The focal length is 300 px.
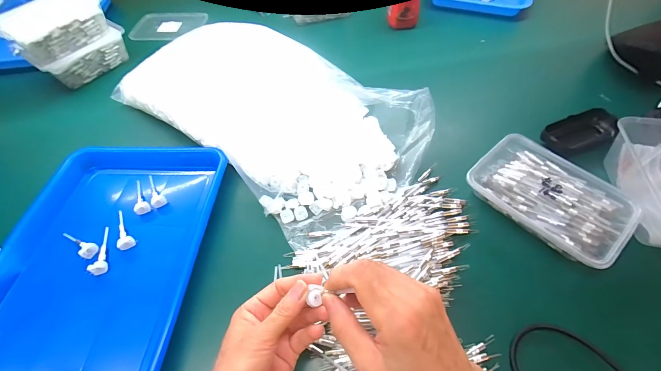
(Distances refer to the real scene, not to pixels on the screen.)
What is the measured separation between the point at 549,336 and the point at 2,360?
578mm

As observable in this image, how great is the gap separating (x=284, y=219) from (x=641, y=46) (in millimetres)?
619

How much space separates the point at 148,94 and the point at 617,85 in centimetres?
80.9

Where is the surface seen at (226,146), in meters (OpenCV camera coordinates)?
(-0.160, -0.059, 0.460)

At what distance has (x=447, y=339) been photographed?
0.201 metres

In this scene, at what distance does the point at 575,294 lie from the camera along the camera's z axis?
33.4 cm

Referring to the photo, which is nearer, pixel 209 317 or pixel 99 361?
pixel 99 361

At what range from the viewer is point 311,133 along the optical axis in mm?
488

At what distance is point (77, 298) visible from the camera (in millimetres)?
353

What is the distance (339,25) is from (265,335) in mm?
693

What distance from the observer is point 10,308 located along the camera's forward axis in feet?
1.157

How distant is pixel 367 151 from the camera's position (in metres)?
0.448

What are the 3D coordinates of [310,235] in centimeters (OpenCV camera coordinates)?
(-2.5, 6.4, 38.1)

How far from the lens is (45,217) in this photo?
412mm

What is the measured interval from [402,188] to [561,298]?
0.217 meters

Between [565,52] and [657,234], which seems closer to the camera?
[657,234]

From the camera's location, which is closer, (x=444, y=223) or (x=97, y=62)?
(x=444, y=223)

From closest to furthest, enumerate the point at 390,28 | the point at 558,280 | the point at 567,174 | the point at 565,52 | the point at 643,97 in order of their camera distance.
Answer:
the point at 558,280 < the point at 567,174 < the point at 643,97 < the point at 565,52 < the point at 390,28

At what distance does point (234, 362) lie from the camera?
0.760 feet

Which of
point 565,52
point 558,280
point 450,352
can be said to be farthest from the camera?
point 565,52

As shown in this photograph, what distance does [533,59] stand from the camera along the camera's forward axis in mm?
591

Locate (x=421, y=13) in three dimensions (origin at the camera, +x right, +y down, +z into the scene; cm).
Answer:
(21.2, -39.8, 69.4)

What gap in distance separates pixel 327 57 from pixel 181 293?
1.872ft
